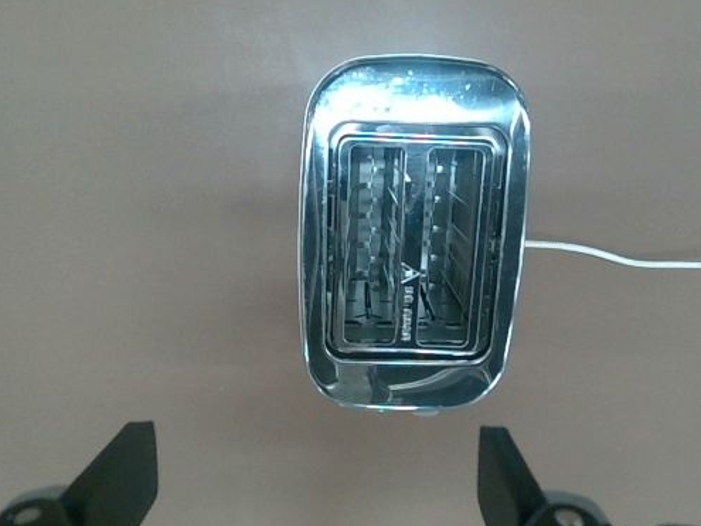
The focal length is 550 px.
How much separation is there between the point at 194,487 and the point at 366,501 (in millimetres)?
195

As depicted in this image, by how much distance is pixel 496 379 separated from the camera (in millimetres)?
404

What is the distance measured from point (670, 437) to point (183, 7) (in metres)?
0.684

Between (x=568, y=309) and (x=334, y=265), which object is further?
(x=568, y=309)

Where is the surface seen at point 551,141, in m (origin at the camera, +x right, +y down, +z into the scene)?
(0.199, -0.121, 0.533)

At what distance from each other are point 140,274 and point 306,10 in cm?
31.0

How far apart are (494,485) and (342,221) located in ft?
0.820

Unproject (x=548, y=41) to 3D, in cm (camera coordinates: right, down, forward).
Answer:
(18.9, -21.1, 50.9)

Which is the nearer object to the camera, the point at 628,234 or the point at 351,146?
the point at 351,146

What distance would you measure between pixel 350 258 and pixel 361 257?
1.1cm

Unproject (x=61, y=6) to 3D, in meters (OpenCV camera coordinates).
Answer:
(-0.271, -0.240, 0.503)

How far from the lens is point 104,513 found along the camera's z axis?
0.408 ft

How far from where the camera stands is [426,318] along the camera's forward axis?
40.8 centimetres

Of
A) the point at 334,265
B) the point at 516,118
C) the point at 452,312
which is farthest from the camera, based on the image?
the point at 452,312

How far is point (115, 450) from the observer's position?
145 mm

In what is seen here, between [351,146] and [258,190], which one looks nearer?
[351,146]

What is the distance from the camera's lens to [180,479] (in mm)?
630

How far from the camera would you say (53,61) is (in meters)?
0.516

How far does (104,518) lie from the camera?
12.5 cm

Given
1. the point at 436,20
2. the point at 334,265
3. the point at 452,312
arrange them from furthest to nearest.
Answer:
the point at 436,20 → the point at 452,312 → the point at 334,265

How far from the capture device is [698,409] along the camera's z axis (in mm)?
606

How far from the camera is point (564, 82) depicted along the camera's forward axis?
51.9 centimetres

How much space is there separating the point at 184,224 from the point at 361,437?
0.983 feet
